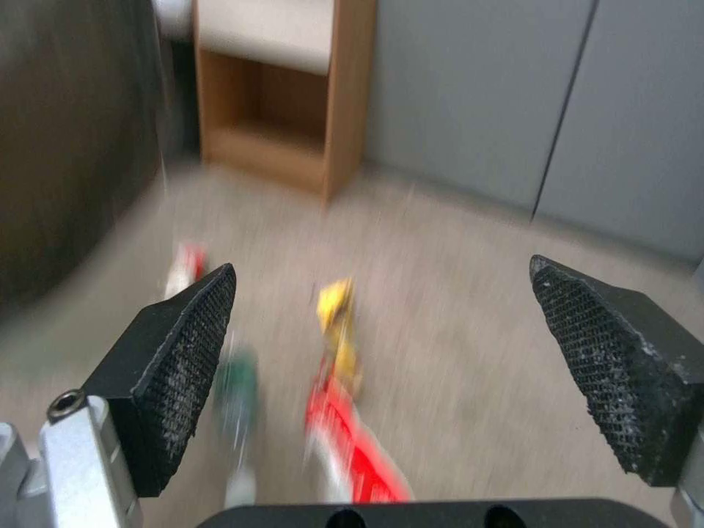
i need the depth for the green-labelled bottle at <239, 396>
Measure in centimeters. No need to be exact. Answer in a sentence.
From where the picture was taken, the green-labelled bottle at <239, 396> is about 43 cm away.
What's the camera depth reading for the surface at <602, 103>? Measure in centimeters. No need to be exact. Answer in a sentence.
From the look of it, the surface at <602, 103> is 90 cm from the camera.
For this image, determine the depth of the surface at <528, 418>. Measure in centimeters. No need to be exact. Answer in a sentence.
The surface at <528, 418> is at a depth of 50 cm.
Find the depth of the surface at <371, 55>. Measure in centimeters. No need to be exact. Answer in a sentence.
The distance between the camera and the surface at <371, 55> comes out to 107 cm.
